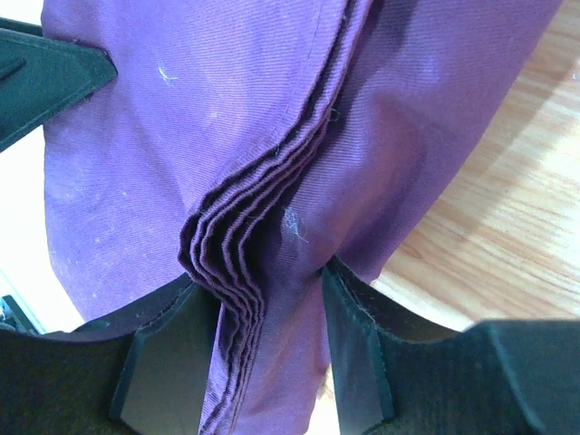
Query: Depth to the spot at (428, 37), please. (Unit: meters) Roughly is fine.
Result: 0.09 m
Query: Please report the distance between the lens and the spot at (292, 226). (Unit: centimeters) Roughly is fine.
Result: 11 cm
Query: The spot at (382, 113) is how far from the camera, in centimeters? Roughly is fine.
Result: 9 cm
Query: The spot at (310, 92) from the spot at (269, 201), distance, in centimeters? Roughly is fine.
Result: 3 cm
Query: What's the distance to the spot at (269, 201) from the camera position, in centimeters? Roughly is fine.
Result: 10 cm
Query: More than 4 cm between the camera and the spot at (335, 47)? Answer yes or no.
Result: yes
